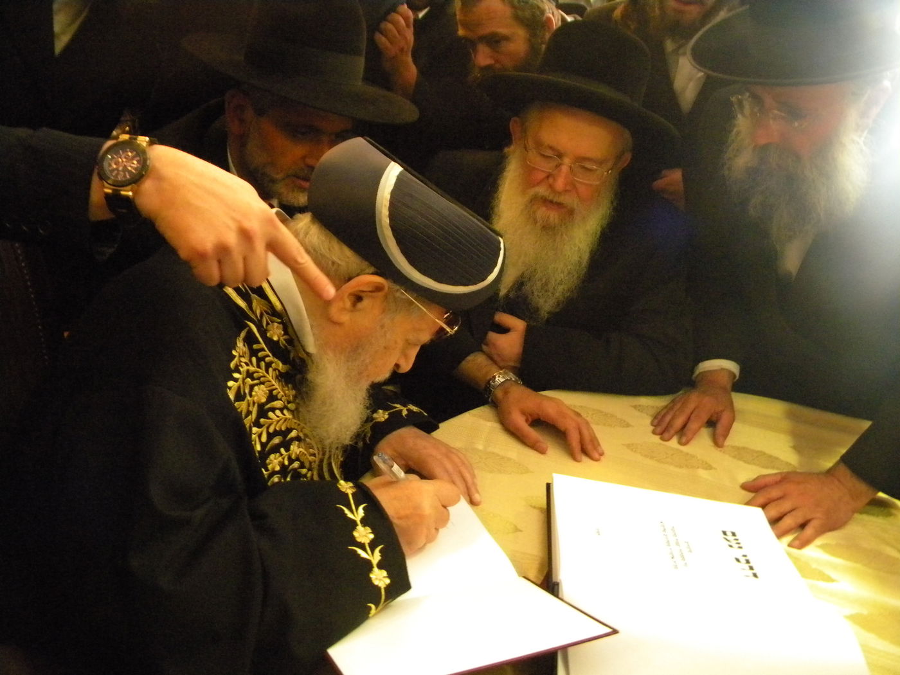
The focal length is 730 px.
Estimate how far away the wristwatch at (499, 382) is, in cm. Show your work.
Opposite edges: (484, 395), (516, 375)
Actual size ≈ 5.8 cm
Size in the image = √((516 - 484)² + (395 - 375)²) = 38 px
Depth = focal length × actual size / size in the image = 730 × 5.8 / 38 = 111.4 cm
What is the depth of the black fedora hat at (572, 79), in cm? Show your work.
Opposite edges: (482, 80), (677, 152)
Actual size ≈ 32.6 cm
Size in the image = √((677 - 482)² + (152 - 80)²) = 208 px
Depth = focal length × actual size / size in the image = 730 × 32.6 / 208 = 114.4 cm
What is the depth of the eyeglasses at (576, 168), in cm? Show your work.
Opposite edges: (522, 147), (610, 174)
Actual size ≈ 14.6 cm
Size in the image = √((610 - 522)² + (174 - 147)²) = 92 px
Depth = focal length × actual size / size in the image = 730 × 14.6 / 92 = 115.8 cm
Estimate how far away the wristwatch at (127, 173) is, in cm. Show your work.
Opposite edges: (130, 134), (114, 217)
Actual size ≈ 7.2 cm
Size in the image = √((130 - 114)² + (217 - 134)²) = 85 px
Depth = focal length × actual size / size in the image = 730 × 7.2 / 85 = 61.8 cm
